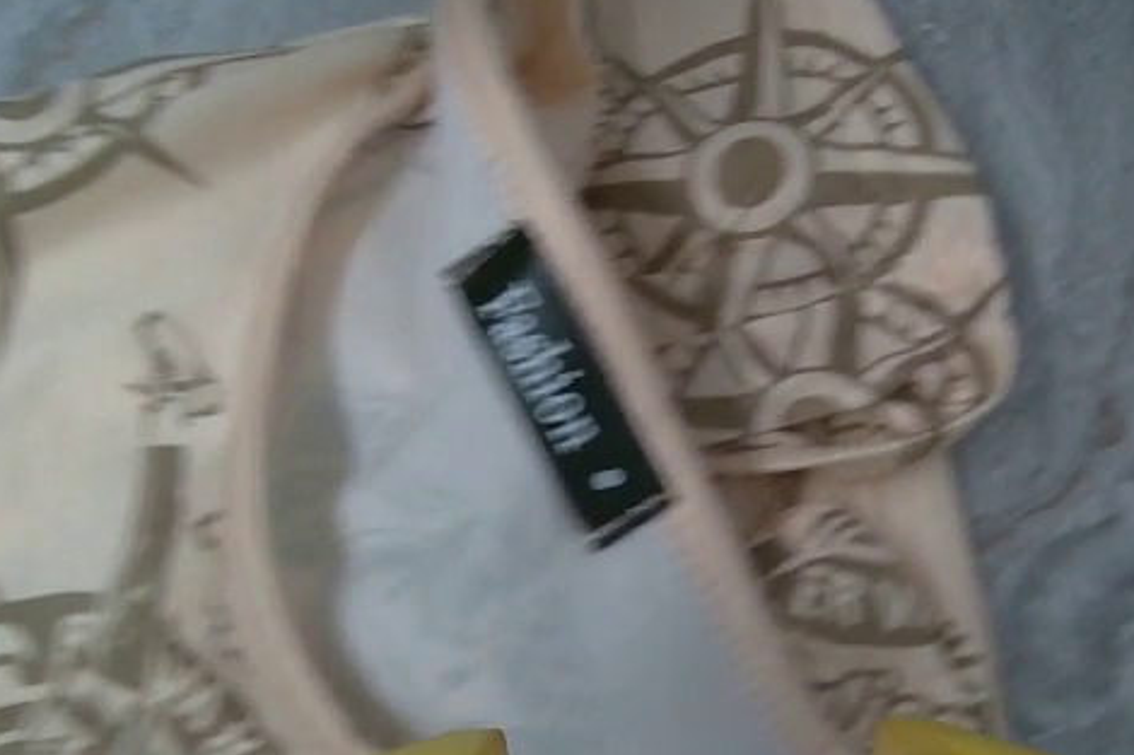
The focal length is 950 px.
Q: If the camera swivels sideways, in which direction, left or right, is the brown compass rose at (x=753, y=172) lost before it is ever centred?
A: left
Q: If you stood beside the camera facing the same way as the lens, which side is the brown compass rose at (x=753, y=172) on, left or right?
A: right
